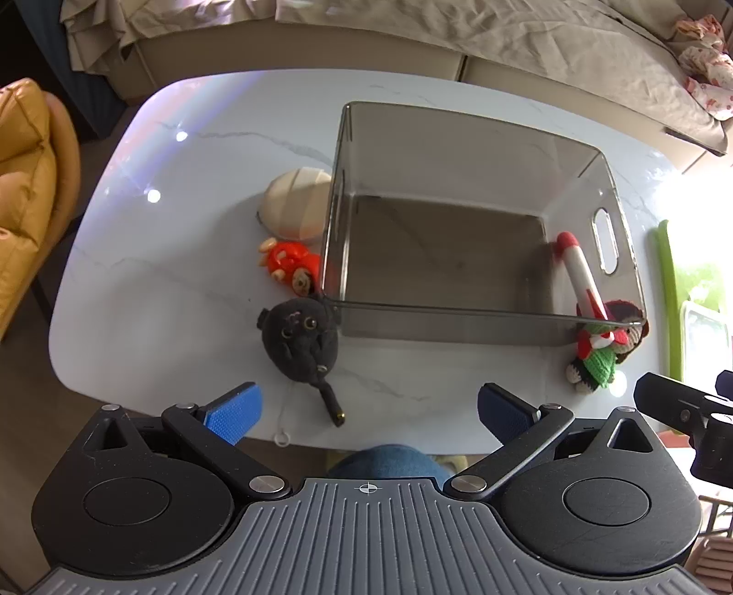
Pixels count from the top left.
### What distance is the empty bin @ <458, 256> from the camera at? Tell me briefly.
That's 396 millimetres.

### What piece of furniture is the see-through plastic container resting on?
A white marbled table

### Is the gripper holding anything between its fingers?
No, the gripper is open and holding nothing.

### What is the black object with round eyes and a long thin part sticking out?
It is a black toy or ornament that looks like an animal.

